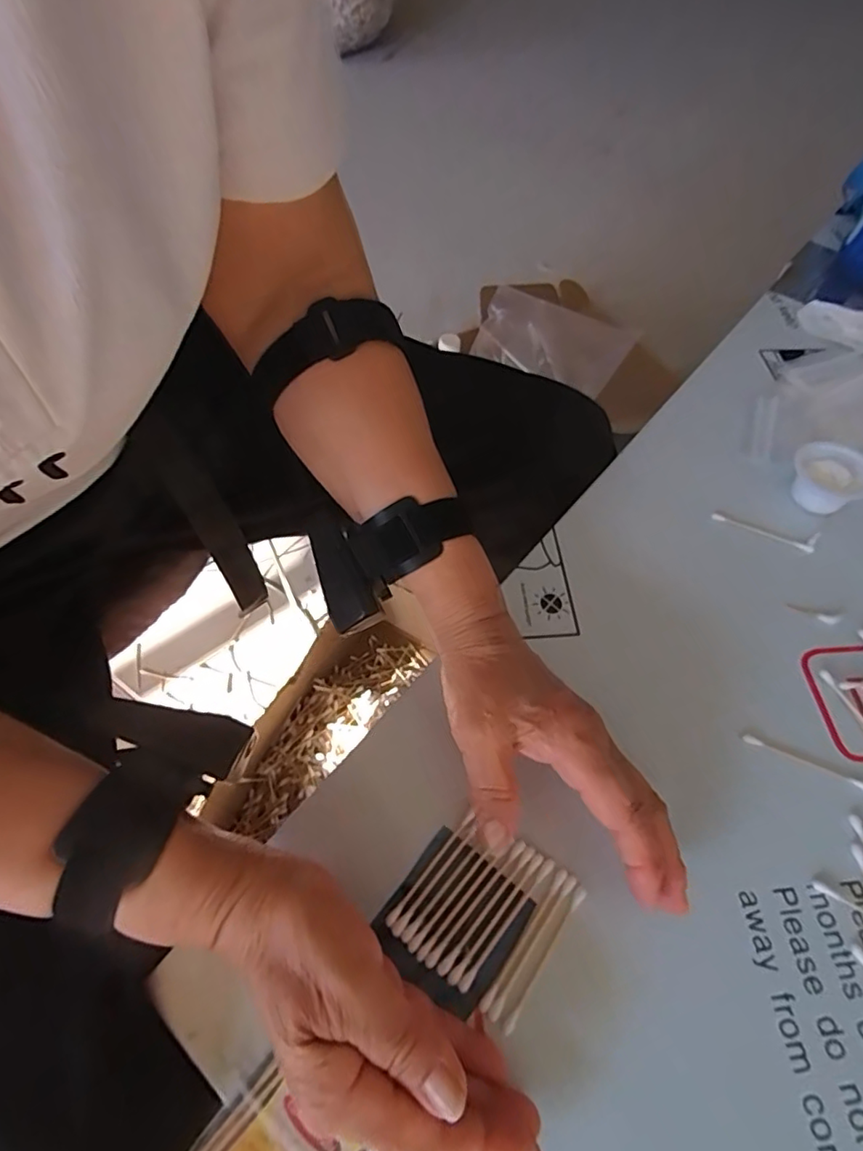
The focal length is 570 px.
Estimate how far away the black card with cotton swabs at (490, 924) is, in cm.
28.0
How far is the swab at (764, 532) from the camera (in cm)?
40.4
